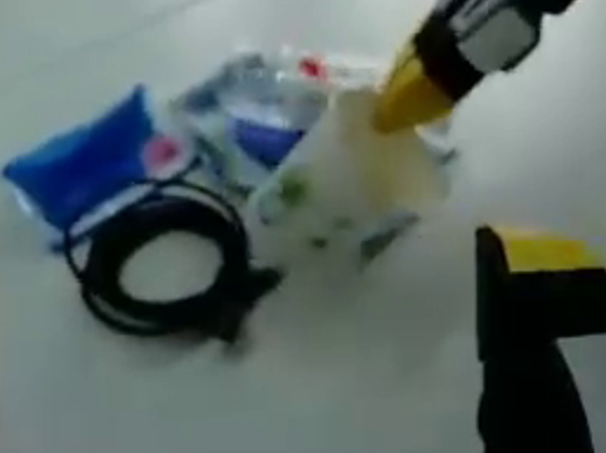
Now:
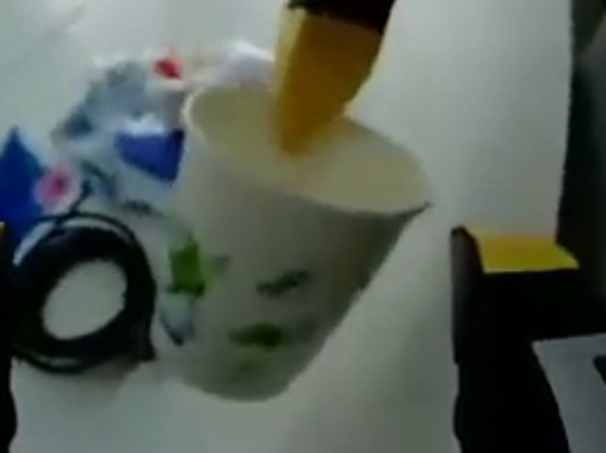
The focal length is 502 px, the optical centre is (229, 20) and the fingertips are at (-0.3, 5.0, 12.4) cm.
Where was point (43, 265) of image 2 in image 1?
[130, 228]
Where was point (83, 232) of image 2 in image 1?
[181, 202]
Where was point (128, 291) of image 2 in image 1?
[223, 266]
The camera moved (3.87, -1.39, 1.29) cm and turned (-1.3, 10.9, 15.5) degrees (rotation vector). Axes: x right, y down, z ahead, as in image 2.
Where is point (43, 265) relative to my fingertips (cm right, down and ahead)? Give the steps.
In image 1: (130, 228)
Lens distortion: too large to triangulate
Depth ≈ 27.8 cm
Right of the camera ≈ -11.9 cm
Down from the camera ≈ 15.7 cm
From the fingertips = (right, down, depth) - fingertips = (-11.9, 15.7, 27.8) - (-0.3, 5.0, 12.4) = (-11.6, 10.7, 15.4) cm
Between the fingers? no
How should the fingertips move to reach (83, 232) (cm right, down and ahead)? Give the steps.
In image 1: (181, 202)
Lens distortion: too large to triangulate
Depth ≈ 29.3 cm
Right of the camera ≈ -9.4 cm
Down from the camera ≈ 13.6 cm
From the fingertips = (right, down, depth) - fingertips = (-9.4, 13.6, 29.3) - (-0.3, 5.0, 12.4) = (-9.1, 8.6, 16.9) cm
Between the fingers? no
